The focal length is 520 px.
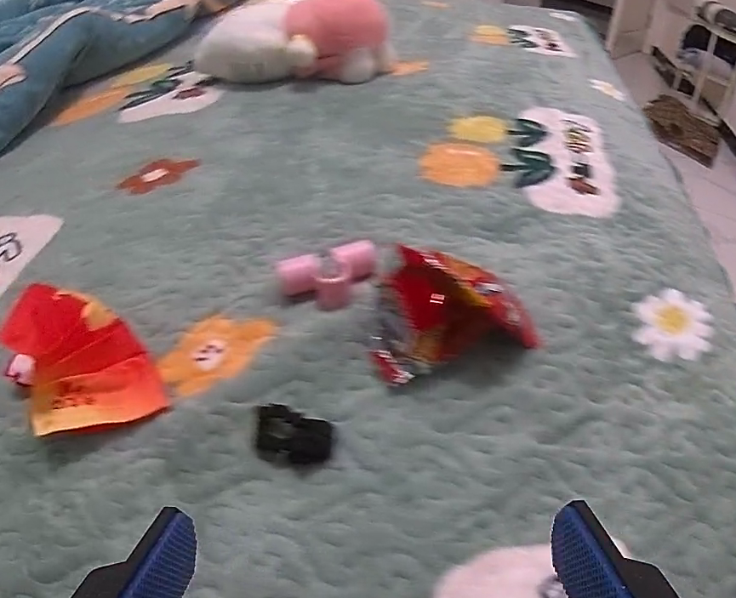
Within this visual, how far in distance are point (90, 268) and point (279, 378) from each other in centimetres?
21.8

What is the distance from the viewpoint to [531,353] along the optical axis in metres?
0.333

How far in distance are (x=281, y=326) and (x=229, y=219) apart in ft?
0.482

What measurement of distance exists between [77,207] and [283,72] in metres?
0.347

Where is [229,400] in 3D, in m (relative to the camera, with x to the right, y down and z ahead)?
(-0.086, 0.061, 0.311)

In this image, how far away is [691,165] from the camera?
180.7cm

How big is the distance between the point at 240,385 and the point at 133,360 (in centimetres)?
7.9

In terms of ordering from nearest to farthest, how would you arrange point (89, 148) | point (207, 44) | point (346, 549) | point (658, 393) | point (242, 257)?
point (346, 549)
point (658, 393)
point (242, 257)
point (89, 148)
point (207, 44)

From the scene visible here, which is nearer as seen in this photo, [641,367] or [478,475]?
[478,475]

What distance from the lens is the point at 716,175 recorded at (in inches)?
70.34

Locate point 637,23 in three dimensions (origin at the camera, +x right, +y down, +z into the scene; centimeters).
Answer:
(178.5, -195.5, 286.8)

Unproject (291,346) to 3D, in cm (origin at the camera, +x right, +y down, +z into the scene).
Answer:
(-5.0, 3.0, 33.7)

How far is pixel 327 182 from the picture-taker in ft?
1.596

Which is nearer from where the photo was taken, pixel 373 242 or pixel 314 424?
pixel 314 424

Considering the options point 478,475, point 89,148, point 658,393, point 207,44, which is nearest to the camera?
point 478,475

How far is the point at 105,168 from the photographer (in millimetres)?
542

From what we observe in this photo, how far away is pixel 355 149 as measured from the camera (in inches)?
21.08

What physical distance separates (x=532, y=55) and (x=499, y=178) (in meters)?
0.497

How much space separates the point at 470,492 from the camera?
26.6 cm

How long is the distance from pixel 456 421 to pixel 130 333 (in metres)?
0.226

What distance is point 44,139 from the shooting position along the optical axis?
0.641 meters

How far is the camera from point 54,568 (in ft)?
0.721

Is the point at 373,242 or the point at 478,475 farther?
the point at 373,242
